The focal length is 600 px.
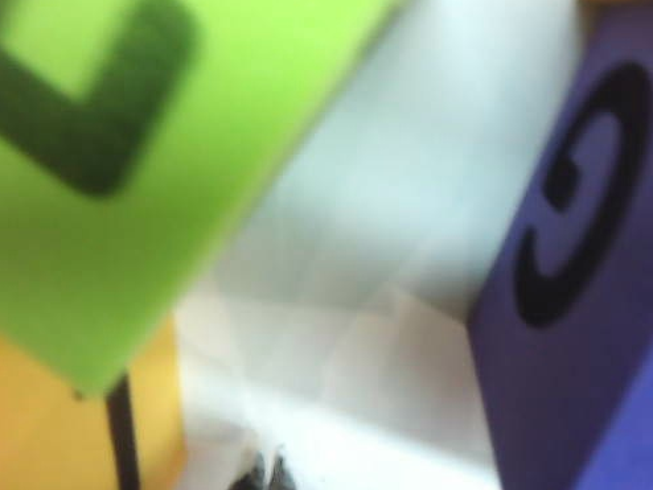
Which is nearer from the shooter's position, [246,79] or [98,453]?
[246,79]

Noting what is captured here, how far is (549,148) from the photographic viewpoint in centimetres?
8.5

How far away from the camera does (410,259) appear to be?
98mm

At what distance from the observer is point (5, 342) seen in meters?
0.058

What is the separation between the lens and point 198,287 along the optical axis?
0.104 m

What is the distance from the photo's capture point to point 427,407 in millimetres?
107

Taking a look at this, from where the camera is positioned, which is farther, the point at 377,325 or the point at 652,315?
the point at 377,325

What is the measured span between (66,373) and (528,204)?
0.064 m

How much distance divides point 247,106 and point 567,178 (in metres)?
0.048

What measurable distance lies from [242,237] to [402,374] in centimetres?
3.7

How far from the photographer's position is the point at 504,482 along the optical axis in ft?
0.216

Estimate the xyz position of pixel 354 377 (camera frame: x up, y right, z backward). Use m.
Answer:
(-0.023, 0.005, -0.107)

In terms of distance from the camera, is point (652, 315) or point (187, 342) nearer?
point (652, 315)

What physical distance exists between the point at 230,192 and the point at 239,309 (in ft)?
0.204

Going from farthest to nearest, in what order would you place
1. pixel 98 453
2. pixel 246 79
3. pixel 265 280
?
pixel 265 280, pixel 98 453, pixel 246 79

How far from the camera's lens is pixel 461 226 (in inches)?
3.76

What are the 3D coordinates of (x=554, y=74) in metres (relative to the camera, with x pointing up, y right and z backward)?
(0.024, 0.033, -0.086)

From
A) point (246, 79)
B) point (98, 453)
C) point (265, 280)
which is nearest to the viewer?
point (246, 79)

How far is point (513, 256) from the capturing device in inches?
3.42

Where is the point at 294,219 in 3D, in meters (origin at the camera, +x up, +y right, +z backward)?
(0.004, -0.005, -0.098)

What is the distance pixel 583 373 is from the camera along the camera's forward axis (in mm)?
56

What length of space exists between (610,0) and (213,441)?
0.317ft

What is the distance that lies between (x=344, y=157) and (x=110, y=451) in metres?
0.054
